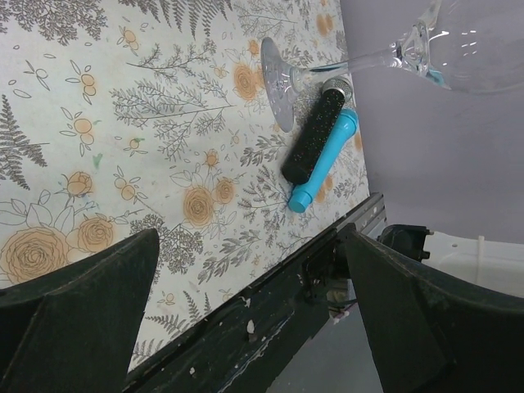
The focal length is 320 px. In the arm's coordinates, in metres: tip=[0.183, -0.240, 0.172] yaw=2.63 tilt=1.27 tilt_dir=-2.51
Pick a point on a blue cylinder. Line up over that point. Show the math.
Blue cylinder: at (304, 192)
Where the gripper would land: (91, 244)
Offset right in the image: about 0.268 m
Offset up in the image: about 0.080 m
Image right, in the arm's axes = (cos(yaw), sin(yaw)) = (cos(2.63), sin(2.63)) = (-0.872, 0.490)
Image up, in the arm's axes = (-sin(yaw), cos(yaw)) = (-0.490, -0.872)
Move = offset right * image right + offset up * image up = 0.268 * (-0.872, 0.490) + 0.080 * (-0.490, -0.872) = (-0.273, 0.062) m
Target = tip + move = (0.183, -0.240) + (-0.273, 0.062) = (-0.090, -0.178) m
Length of the move = sqrt((-0.273)^2 + 0.062^2) = 0.280 m
Already lined up (within 0.02 m)? 0.280 >= 0.02, so no
